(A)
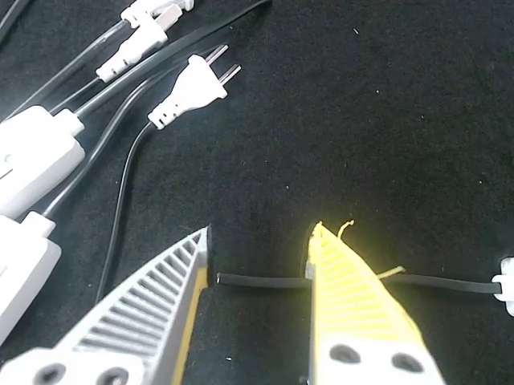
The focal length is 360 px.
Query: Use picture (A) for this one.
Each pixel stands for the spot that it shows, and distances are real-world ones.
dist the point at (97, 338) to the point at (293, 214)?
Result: About 0.116 m
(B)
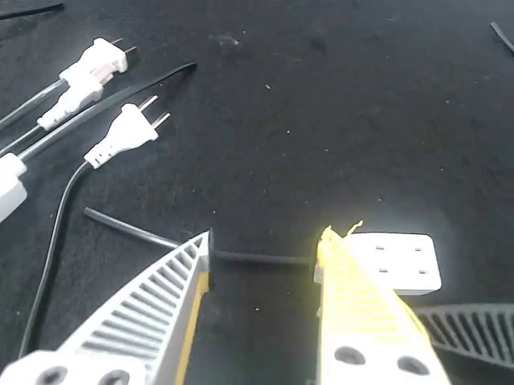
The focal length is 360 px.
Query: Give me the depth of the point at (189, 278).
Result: About 0.103 m
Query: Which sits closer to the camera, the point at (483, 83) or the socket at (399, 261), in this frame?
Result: The socket at (399, 261)
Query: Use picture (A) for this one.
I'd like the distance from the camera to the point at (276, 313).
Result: About 0.165 m
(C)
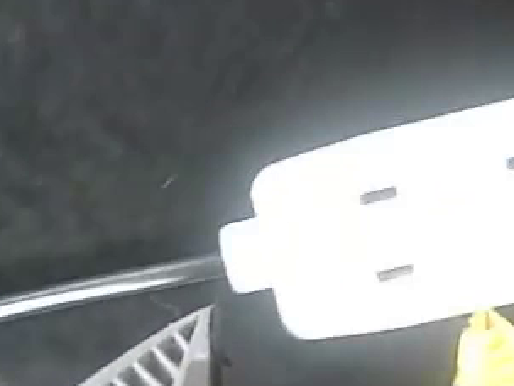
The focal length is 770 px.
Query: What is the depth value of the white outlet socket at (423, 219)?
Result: About 0.119 m
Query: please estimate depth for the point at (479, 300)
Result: About 0.120 m
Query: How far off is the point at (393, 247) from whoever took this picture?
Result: About 0.120 m
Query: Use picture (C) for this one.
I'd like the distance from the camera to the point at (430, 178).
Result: About 0.118 m
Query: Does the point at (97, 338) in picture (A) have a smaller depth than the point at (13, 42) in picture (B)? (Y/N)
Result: Y
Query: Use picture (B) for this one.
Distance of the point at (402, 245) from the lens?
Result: About 0.195 m
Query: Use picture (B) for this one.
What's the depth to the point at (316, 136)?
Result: About 0.257 m
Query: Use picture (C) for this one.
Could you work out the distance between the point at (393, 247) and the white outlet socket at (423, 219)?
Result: About 0.007 m
